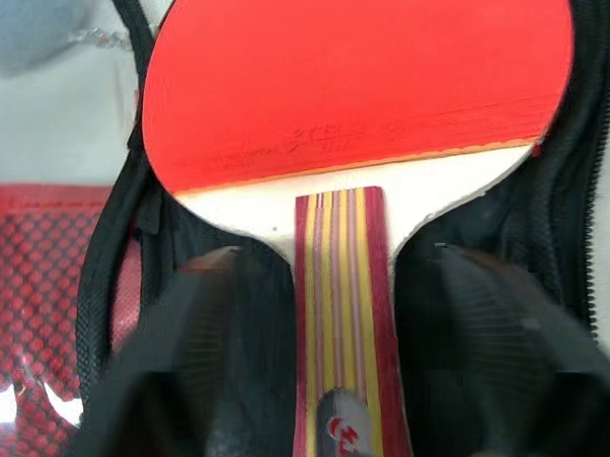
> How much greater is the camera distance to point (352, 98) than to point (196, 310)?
5.6cm
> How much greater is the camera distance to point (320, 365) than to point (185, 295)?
2.5cm
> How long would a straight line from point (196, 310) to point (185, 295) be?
0.5cm
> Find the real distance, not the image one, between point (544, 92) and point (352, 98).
5.6cm
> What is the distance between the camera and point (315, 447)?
9.8cm
